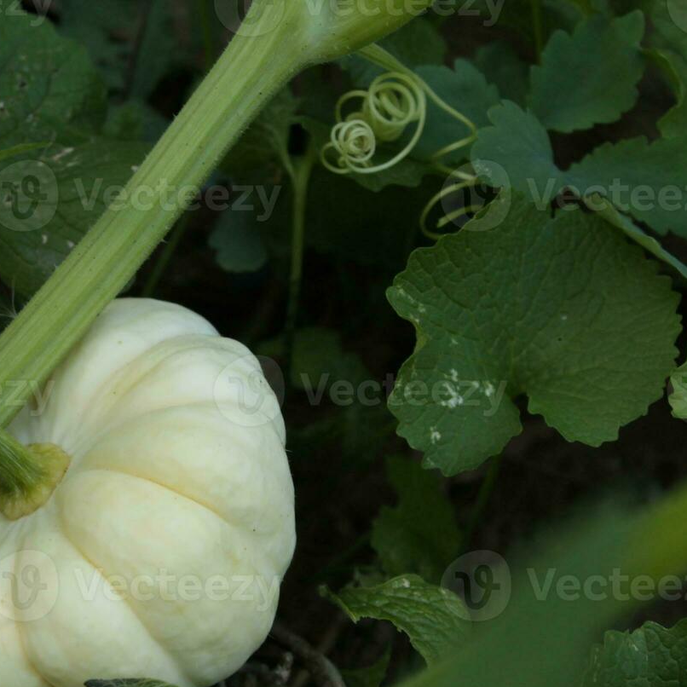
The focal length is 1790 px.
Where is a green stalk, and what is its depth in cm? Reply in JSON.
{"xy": [297, 242], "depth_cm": 48.6}
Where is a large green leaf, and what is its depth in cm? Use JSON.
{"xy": [529, 332], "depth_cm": 42.8}
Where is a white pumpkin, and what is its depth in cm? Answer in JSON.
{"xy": [113, 533], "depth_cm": 37.7}
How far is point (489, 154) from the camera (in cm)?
43.5
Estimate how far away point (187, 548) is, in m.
0.375
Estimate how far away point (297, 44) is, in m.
0.403
